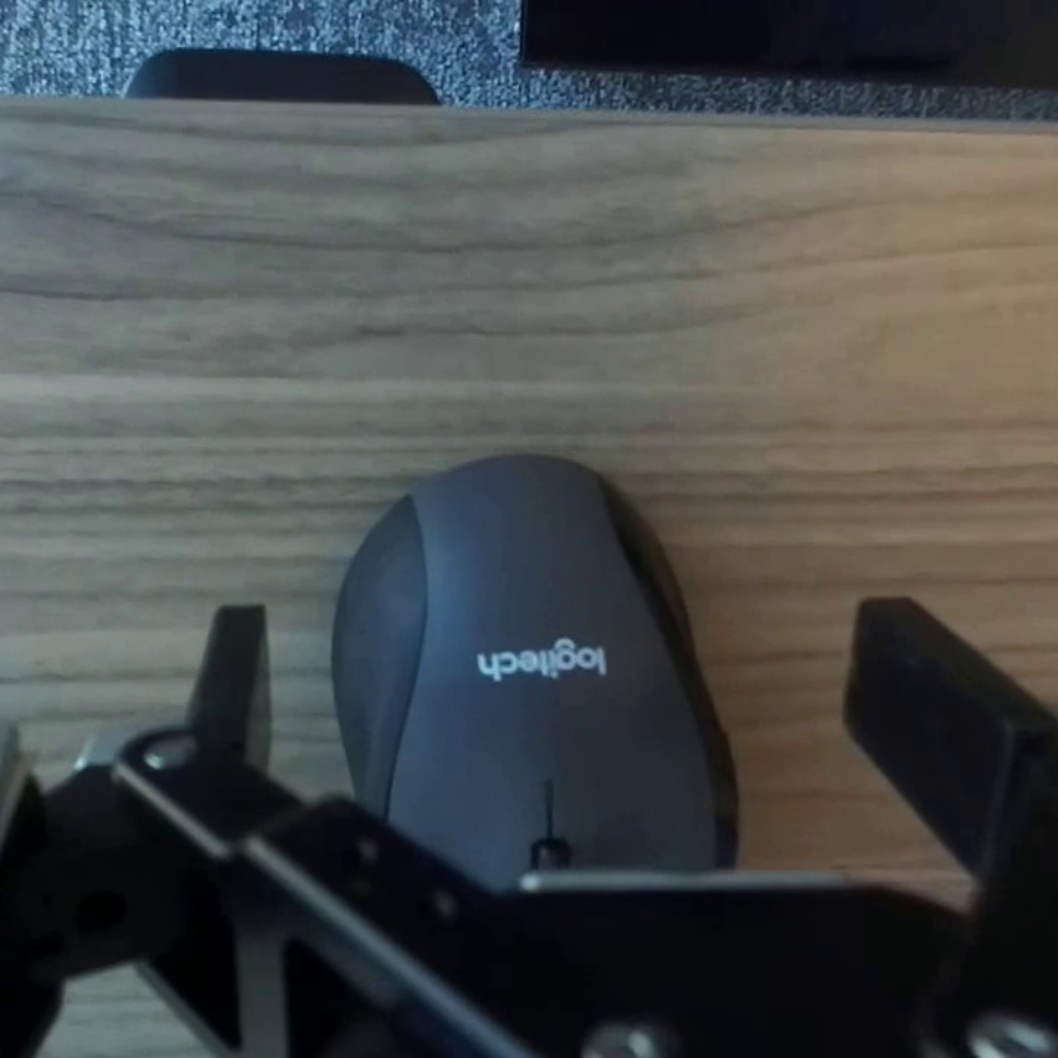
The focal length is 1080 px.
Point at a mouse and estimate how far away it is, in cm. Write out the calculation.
Pixel: (534, 603)
Edges: (334, 684), (692, 655)
Span in pixels = sqrt((692 - 334)^2 + (684 - 655)^2) = 359 px
True span: about 6.3 cm
Distance from the camera = focal length * true span / span in pixels = 1080 * 6.3 / 359 = 19.0 cm
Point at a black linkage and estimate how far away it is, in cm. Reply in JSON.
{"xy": [694, 955], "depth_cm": 8.7}
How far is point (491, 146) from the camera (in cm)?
20.3
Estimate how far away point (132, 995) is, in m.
0.212
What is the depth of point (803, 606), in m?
0.212
